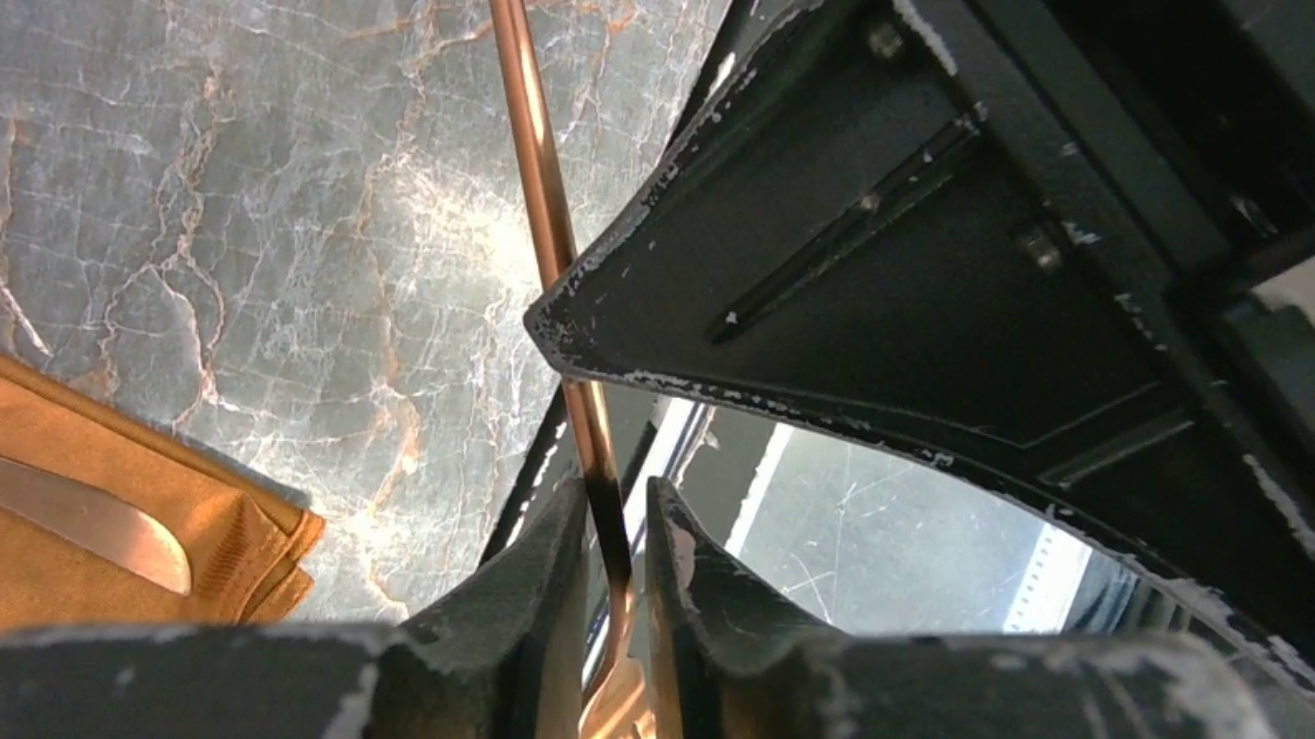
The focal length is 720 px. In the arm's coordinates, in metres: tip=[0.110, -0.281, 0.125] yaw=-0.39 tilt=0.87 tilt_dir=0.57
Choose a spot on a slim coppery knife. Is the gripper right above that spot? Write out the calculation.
Slim coppery knife: pixel (78, 512)
Spot straight below the gripper: (420, 397)
Error right in the image ≈ -0.097 m
Error up in the image ≈ -0.016 m
Image right, in the arm's axes = (cos(yaw), sin(yaw)) = (cos(-0.39), sin(-0.39)) = (0.925, -0.380)
Image up, in the arm's axes = (-sin(yaw), cos(yaw)) = (0.380, 0.925)
Move = error right · image right + error up · image up = -0.097 · (0.925, -0.380) + (-0.016) · (0.380, 0.925) = (-0.096, 0.022) m
Target = tip + move = (0.110, -0.281) + (-0.096, 0.022) = (0.014, -0.259) m
Distance to move = √((-0.096)² + 0.022²) = 0.098 m
Lined up (within 0.02 m)? 0.098 ≥ 0.02, so no
